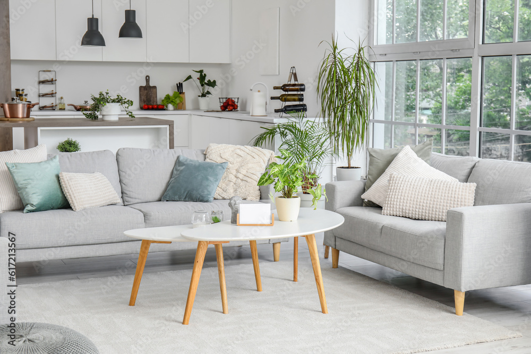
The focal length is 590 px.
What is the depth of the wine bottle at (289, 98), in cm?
625.4
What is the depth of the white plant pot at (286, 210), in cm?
316.0
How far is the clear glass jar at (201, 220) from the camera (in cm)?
307.6
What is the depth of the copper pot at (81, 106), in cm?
716.0
